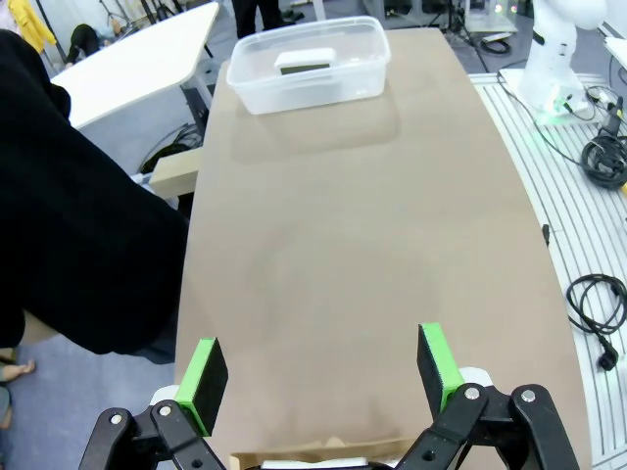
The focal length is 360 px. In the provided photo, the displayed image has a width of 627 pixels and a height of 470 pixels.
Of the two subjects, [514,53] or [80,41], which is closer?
[514,53]

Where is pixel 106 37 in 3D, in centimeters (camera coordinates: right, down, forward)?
(-259.2, -250.7, 330.9)

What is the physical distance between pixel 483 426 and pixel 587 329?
2.018 feet

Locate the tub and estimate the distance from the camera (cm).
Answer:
(259,95), 66.7 cm

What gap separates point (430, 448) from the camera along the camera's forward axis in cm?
7.9

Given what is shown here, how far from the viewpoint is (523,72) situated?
0.772m

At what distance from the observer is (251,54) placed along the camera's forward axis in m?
0.728

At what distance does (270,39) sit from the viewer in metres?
0.724

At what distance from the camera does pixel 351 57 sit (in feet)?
2.497

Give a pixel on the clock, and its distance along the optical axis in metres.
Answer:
[307,61], 0.687 metres

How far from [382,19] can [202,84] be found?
5.835 feet

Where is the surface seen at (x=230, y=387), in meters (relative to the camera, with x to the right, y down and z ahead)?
(-0.125, 0.209, 0.473)

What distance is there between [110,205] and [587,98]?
1228mm

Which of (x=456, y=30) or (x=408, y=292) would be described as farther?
(x=456, y=30)

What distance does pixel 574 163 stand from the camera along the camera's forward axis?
2.288 ft

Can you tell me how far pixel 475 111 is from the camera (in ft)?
2.098

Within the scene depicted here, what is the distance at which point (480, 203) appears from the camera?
54.2 centimetres

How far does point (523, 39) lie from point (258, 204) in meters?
2.681

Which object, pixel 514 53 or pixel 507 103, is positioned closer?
pixel 507 103
